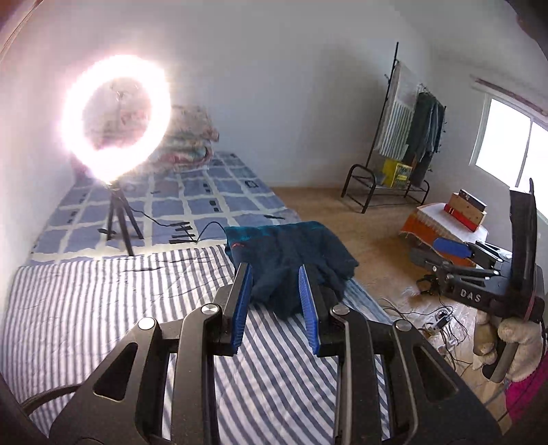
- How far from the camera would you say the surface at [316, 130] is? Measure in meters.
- ~1.72 meters
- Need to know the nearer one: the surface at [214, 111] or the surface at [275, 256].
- The surface at [275, 256]
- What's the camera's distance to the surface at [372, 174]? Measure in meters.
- ~1.79 meters
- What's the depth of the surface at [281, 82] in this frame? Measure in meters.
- ~1.36 meters
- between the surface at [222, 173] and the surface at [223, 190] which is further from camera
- The surface at [222, 173]
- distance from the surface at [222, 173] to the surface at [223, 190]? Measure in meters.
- ~0.22 meters
